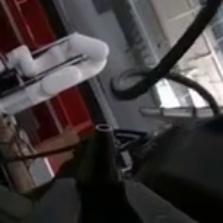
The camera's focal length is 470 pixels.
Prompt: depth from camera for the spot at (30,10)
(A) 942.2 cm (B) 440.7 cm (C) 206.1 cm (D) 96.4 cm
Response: B

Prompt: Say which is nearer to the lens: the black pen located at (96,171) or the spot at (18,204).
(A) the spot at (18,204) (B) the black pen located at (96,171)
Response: B

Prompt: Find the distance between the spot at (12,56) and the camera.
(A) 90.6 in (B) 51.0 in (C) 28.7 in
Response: A

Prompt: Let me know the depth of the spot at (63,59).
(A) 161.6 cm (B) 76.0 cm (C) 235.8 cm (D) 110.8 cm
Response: C

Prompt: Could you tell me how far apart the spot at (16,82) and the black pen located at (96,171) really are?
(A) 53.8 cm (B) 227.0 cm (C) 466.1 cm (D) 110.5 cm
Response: B

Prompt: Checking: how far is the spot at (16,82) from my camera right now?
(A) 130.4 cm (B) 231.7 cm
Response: B

